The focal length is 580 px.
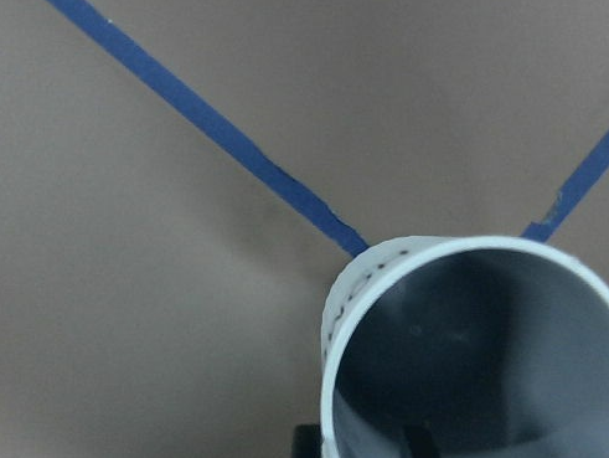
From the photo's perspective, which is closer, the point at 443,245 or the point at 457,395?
the point at 443,245

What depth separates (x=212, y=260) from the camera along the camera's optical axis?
23.8cm

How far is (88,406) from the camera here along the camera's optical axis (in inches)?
9.46

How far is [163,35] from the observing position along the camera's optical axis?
0.770 feet

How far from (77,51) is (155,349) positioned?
0.124 meters

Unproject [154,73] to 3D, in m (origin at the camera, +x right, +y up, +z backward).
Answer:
(-0.060, 0.062, -0.235)

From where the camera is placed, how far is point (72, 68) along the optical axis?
0.235 metres

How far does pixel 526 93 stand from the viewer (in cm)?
23.6

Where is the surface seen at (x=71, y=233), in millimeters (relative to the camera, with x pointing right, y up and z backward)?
(-95, -2, -238)

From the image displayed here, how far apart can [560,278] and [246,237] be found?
122mm

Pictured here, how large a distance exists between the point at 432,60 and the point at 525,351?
120 millimetres

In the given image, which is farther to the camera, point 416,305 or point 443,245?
point 416,305

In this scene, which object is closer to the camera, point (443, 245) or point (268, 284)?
point (443, 245)

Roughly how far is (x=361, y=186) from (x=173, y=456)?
0.139m

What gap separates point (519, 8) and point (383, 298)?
0.423ft

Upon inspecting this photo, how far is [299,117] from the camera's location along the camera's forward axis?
23.6 cm

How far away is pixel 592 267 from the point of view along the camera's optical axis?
0.782 ft

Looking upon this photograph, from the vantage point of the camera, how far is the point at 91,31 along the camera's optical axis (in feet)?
0.770

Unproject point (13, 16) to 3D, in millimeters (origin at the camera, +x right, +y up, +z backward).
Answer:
(-116, 84, -234)

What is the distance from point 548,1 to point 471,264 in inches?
4.38

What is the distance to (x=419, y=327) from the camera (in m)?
0.230
